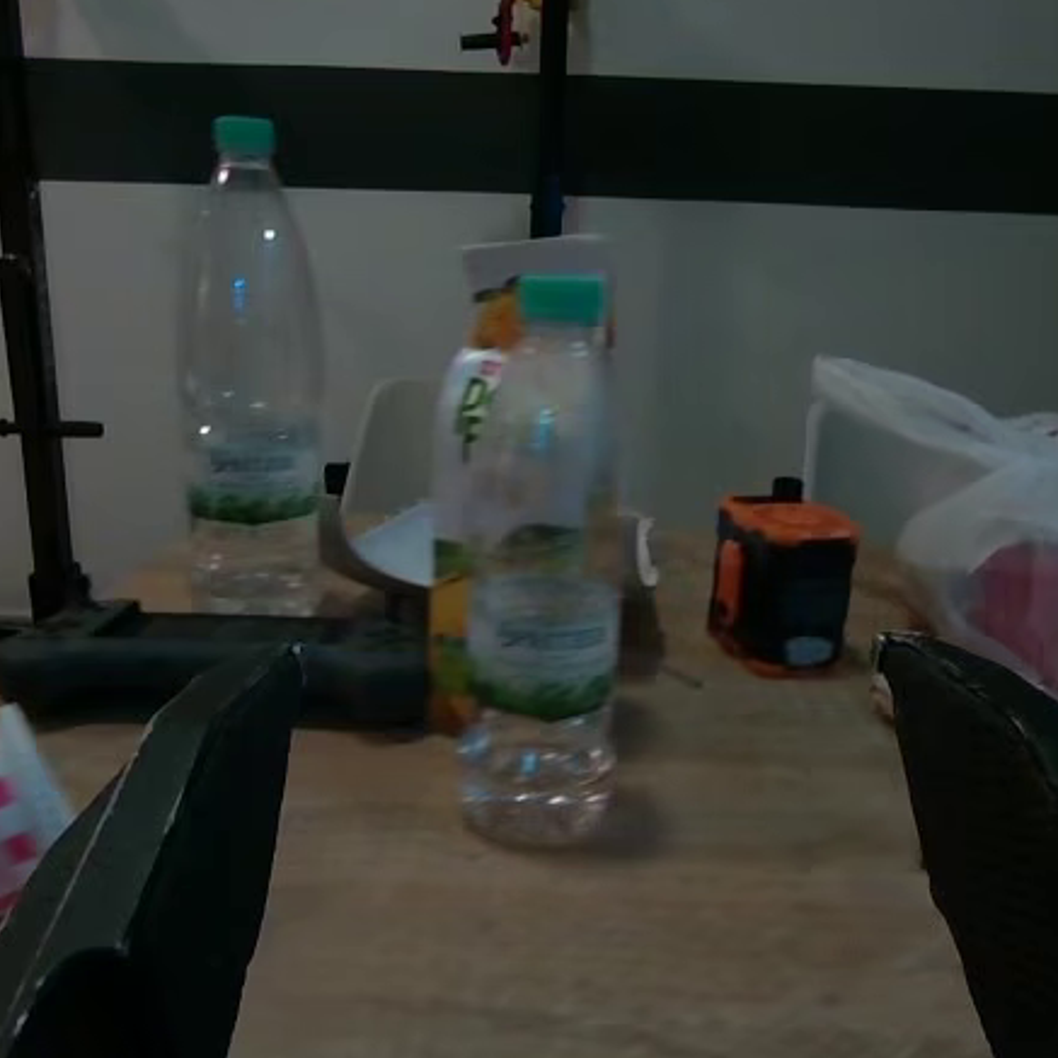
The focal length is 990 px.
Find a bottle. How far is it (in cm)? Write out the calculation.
Pixel: (536, 756)
Edges: (535, 844), (552, 278)
Size in the image = sqrt((552 - 535)^2 + (844 - 278)^2) = 566 px
Real size: about 21.2 cm
Depth = focal length * real size / size in the image = 990 * 21.2 / 566 = 37.1 cm
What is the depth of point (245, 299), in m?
0.526
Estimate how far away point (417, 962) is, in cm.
32.0
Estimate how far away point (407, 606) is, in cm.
51.4
